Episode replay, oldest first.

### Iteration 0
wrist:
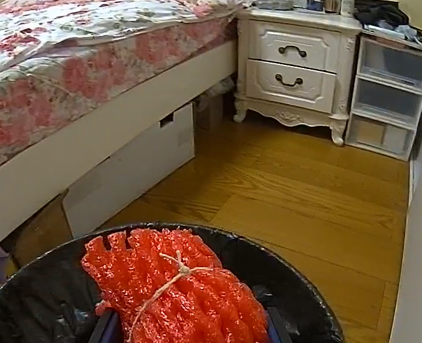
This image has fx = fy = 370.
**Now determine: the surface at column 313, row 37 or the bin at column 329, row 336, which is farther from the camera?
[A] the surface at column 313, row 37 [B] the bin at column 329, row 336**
A


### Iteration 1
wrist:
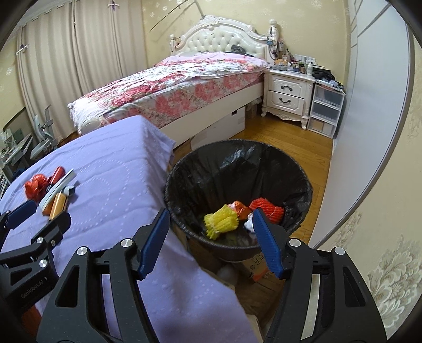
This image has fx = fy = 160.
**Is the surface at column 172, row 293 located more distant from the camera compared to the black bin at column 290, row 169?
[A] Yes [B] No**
B


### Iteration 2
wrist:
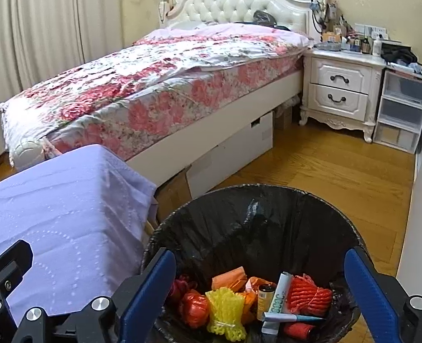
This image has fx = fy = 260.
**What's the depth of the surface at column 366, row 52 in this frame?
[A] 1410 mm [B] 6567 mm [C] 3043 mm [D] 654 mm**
A

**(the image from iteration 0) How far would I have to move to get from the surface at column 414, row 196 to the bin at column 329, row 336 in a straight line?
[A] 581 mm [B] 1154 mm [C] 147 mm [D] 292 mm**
B

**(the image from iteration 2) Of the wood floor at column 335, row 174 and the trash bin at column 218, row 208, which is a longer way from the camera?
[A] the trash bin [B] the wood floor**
B

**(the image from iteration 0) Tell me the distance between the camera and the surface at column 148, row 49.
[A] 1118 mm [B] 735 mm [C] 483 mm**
A

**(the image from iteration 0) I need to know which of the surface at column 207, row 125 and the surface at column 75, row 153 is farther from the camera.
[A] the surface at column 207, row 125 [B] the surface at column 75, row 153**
A

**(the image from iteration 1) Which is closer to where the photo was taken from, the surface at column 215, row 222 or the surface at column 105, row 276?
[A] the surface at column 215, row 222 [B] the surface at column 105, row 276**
B

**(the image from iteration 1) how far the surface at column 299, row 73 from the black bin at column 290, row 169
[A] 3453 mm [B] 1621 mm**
B

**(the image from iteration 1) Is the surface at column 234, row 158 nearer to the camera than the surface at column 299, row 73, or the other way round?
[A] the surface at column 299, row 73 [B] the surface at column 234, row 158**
B

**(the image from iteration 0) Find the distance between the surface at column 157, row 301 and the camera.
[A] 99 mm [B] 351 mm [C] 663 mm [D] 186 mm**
A

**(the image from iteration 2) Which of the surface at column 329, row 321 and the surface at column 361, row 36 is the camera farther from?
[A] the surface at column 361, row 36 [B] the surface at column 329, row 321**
A

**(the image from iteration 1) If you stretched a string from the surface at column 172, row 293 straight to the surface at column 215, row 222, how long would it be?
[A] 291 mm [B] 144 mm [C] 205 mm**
C

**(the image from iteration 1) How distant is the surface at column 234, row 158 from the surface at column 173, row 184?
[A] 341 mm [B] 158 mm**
B

